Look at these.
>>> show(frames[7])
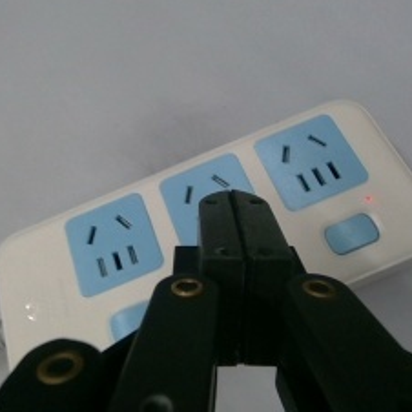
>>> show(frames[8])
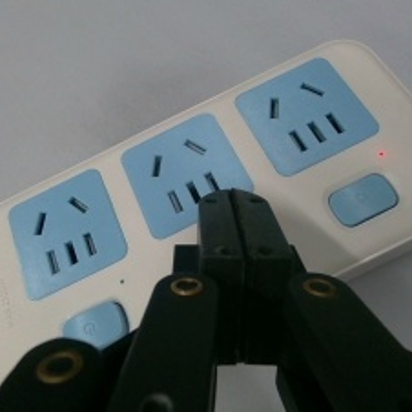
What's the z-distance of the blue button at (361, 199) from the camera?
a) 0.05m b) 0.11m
b)
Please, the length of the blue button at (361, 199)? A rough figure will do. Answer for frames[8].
0.02m
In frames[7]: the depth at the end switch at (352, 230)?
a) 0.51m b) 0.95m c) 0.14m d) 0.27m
c)
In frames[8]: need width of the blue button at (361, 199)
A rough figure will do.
0.01m
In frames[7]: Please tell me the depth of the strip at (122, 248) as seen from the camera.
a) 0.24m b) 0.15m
b)
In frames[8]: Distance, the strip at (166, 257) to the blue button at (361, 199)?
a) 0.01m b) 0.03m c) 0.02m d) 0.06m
d)
